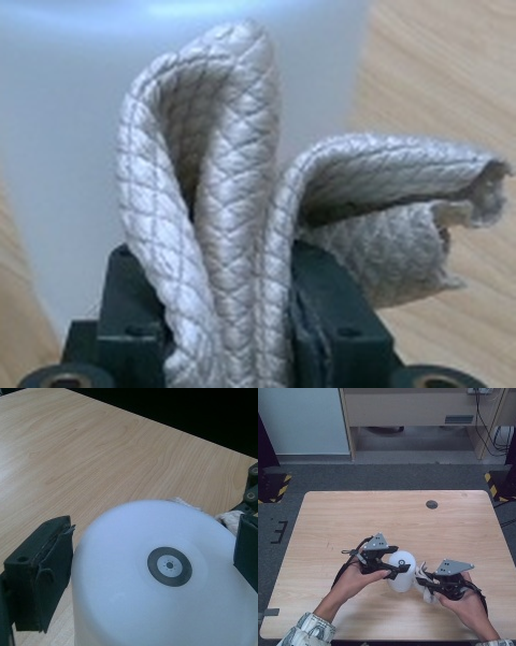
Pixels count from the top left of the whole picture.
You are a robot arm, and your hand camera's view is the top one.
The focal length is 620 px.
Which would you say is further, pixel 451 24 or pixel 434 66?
pixel 451 24

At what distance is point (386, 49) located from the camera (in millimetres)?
301

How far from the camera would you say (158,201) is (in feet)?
0.257

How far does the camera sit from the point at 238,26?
0.264 ft

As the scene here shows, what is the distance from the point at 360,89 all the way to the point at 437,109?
0.032 meters

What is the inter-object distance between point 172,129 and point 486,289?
15.4 centimetres

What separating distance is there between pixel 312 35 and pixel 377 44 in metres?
0.226

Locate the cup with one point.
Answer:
(58, 115)

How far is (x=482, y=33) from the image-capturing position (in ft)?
1.027

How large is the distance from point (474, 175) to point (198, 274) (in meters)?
0.045

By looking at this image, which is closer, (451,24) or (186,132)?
(186,132)

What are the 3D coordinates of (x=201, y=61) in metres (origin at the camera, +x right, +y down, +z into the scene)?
(-0.008, -0.017, 0.080)

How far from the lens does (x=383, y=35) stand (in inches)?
12.17

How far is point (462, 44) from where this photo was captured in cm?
30.7

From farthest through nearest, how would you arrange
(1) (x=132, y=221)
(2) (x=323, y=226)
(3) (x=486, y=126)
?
(3) (x=486, y=126), (2) (x=323, y=226), (1) (x=132, y=221)

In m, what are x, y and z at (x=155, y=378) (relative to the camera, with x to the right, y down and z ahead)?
(-0.012, 0.022, 0.072)

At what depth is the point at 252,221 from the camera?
8.5cm

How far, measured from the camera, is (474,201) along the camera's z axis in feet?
0.331
